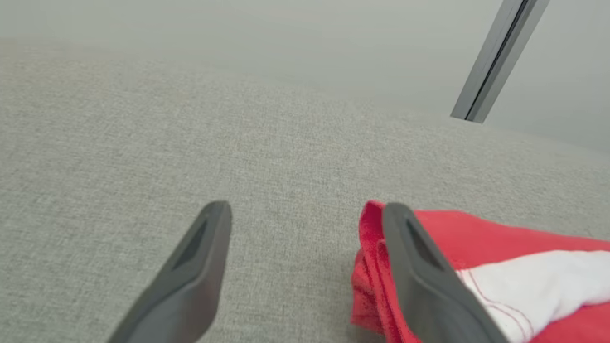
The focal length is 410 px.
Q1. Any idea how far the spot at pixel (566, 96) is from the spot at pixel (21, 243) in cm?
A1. 77.9 cm.

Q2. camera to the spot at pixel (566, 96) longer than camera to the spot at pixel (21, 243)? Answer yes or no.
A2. Yes.

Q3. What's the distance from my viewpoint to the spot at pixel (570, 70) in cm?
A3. 65.8 cm.

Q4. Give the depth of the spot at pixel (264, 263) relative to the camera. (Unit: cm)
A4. 19.6 cm.

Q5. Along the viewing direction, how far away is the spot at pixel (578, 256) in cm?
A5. 16.7 cm.

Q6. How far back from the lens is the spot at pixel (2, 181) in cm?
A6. 21.2 cm.

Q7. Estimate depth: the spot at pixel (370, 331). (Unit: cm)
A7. 17.3 cm.

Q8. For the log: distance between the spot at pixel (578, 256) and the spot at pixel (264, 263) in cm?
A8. 13.9 cm.

